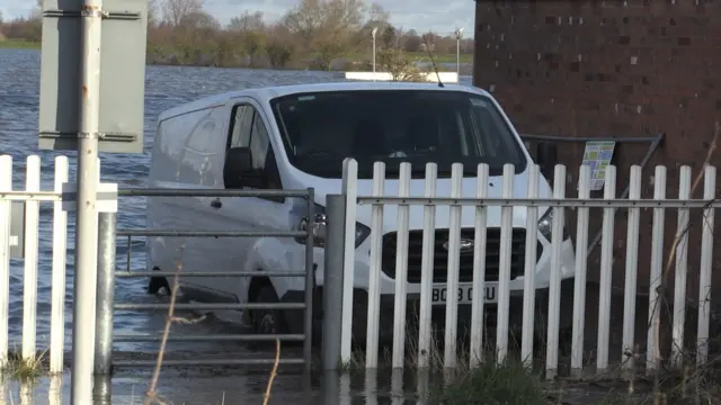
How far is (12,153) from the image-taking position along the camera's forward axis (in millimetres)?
43625

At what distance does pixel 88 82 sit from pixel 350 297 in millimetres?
3876

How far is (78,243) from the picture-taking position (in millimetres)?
5414

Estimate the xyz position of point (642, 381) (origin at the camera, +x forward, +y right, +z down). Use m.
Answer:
(8.98, 1.71, 1.09)

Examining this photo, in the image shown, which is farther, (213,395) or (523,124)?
(523,124)

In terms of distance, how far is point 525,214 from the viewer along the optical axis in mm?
9766

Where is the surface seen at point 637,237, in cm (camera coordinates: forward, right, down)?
(945, 176, 23)

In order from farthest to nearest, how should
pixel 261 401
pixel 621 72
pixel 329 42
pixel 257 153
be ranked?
pixel 329 42
pixel 621 72
pixel 257 153
pixel 261 401

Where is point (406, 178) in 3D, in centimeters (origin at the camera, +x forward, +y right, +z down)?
(894, 27, -15)

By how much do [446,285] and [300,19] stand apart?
60.1 meters

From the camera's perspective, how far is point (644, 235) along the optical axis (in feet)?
43.7

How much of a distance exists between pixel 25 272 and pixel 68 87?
3362mm

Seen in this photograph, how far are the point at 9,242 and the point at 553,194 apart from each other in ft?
11.0

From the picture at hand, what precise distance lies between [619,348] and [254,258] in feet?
8.46

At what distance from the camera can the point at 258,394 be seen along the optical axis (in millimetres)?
8438

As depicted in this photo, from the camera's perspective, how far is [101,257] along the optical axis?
8.70 meters

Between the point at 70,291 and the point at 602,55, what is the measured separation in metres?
6.15

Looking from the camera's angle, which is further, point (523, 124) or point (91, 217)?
point (523, 124)

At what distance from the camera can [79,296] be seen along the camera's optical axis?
541 cm

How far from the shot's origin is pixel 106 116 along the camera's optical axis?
559cm

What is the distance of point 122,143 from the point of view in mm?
5645

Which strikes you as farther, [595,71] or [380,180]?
[595,71]

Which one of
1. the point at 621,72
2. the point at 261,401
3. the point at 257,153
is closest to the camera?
the point at 261,401
